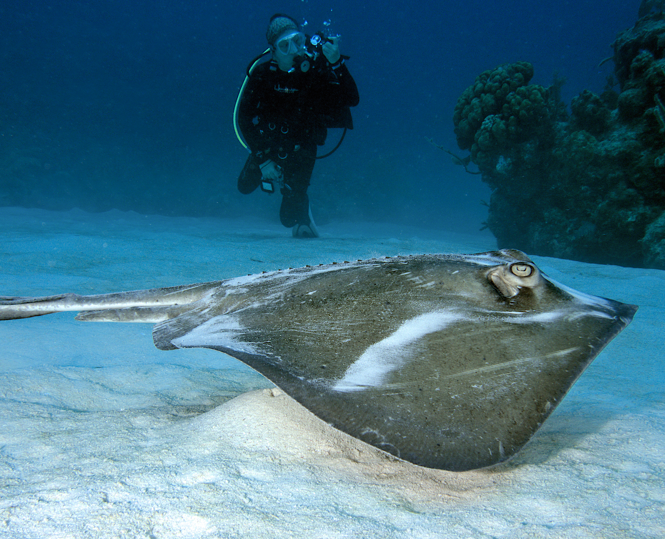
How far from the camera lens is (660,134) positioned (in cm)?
733

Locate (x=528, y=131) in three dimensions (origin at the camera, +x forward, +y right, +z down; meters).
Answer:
(10.48, 6.45, -4.54)

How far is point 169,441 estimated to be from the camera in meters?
1.54

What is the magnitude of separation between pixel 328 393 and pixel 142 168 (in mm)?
41380

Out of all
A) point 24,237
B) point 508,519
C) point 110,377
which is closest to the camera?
point 508,519

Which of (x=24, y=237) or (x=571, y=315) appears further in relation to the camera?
(x=24, y=237)

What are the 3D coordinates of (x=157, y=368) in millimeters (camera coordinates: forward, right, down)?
(2766, -1519, 857)

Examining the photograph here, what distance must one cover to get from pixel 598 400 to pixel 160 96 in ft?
242

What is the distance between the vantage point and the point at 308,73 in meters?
8.90

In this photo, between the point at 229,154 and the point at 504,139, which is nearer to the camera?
the point at 504,139

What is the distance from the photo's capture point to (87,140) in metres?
40.9

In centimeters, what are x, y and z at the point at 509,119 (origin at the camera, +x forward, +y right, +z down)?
(1030, 572, -486)

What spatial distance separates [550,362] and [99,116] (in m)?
68.3

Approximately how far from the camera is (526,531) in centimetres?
94

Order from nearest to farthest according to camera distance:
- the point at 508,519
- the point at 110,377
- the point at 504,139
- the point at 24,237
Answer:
the point at 508,519 → the point at 110,377 → the point at 24,237 → the point at 504,139

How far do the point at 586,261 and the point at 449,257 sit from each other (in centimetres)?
977

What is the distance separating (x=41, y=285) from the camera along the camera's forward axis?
14.8 ft

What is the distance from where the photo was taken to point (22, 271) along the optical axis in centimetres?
515

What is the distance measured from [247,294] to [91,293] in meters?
3.37

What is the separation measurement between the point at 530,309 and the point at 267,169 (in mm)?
9457

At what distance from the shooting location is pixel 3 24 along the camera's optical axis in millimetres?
49531

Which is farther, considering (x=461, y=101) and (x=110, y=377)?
(x=461, y=101)

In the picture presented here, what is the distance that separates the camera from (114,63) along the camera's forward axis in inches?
2242
